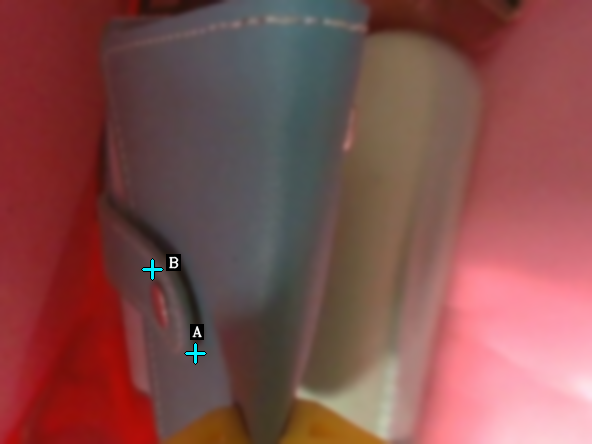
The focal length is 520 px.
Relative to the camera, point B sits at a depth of 0.100 metres.
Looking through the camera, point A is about 0.098 metres away.
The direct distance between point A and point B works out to 0.019 metres.
